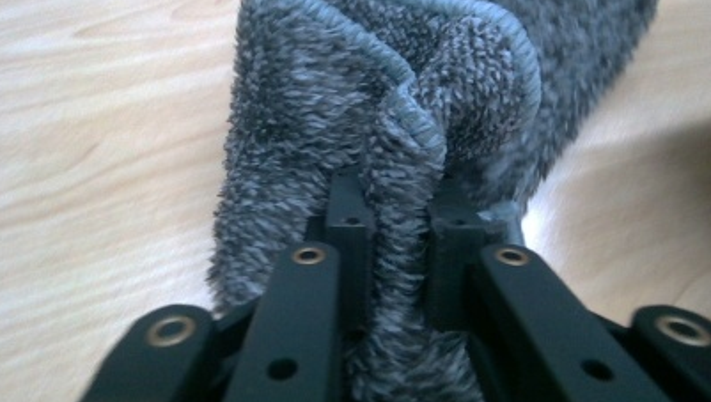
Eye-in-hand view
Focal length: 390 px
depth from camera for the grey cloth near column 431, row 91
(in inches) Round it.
4 in
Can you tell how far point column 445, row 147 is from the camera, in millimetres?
90 mm
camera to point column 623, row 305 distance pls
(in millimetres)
107 mm
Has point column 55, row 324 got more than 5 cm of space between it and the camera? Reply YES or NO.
YES
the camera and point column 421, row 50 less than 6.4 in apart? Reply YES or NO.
YES
